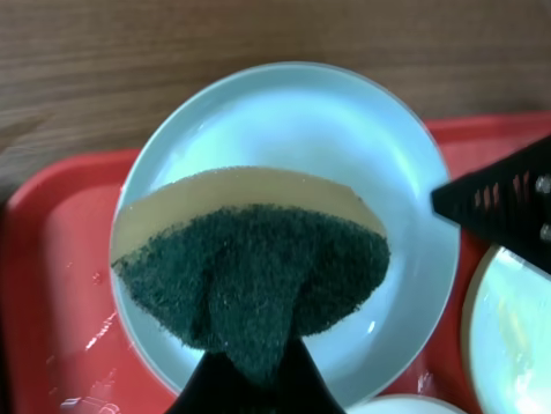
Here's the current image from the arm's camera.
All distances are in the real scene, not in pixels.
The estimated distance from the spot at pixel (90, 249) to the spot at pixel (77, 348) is 2.0 inches.
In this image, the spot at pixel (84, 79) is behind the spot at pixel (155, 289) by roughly 5.1 inches.
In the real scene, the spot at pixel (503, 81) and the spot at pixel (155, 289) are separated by 12.2 inches, point to point.
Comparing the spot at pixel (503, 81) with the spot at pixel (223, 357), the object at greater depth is the spot at pixel (503, 81).
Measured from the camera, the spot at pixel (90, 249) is 7.4 inches away.
